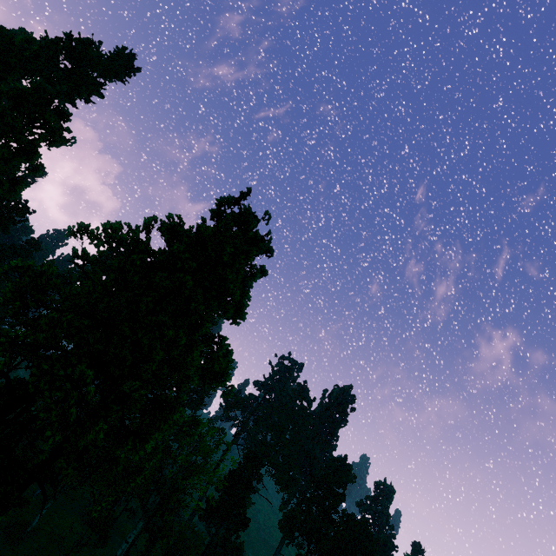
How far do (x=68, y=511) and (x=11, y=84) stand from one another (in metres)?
63.1

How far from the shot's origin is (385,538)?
74.6m

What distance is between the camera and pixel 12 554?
105 ft

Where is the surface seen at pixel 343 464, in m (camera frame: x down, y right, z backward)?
(42.06, 14.81, -62.75)

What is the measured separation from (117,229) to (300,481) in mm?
81171

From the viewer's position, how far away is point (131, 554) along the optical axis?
5162 cm

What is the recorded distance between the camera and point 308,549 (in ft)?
173

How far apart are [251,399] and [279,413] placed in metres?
8.58

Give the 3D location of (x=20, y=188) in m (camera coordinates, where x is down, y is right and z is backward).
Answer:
(-5.46, -15.64, -16.88)

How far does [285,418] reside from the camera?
7206cm

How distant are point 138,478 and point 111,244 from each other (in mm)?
13145

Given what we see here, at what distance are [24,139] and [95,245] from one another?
900cm

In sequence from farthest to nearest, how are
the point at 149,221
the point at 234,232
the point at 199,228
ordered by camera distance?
the point at 234,232 → the point at 199,228 → the point at 149,221

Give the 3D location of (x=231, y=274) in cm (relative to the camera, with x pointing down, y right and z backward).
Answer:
(-22, -261, -1563)

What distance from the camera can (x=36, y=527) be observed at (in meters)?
37.7

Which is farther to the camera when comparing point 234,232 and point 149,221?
point 234,232

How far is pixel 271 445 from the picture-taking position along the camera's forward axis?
69375mm

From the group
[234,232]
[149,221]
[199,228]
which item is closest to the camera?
[149,221]

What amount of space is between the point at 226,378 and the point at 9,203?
5841 centimetres

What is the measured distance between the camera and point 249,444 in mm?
75812
